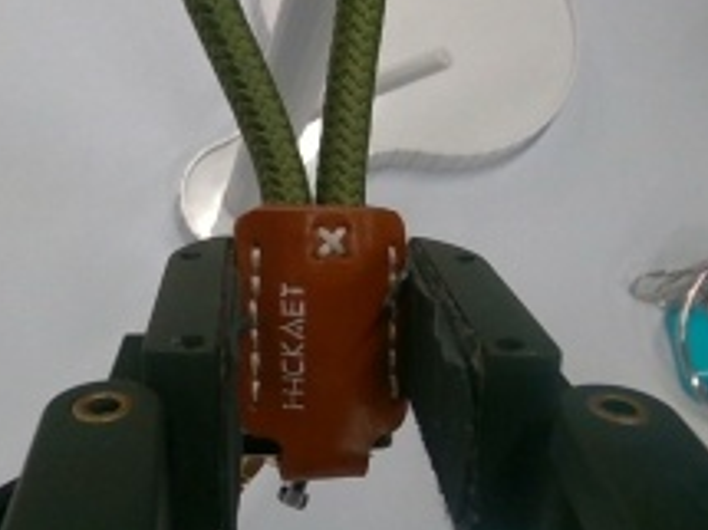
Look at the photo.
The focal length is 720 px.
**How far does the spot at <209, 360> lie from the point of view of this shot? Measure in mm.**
approximately 75 millimetres

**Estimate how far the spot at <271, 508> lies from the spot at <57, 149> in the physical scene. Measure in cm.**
approximately 17.5 centimetres

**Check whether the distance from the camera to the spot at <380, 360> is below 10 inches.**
yes

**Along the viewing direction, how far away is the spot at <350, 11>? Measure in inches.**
approximately 4.4 inches

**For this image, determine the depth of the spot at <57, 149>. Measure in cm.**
approximately 29.8 centimetres

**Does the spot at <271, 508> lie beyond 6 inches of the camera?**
yes

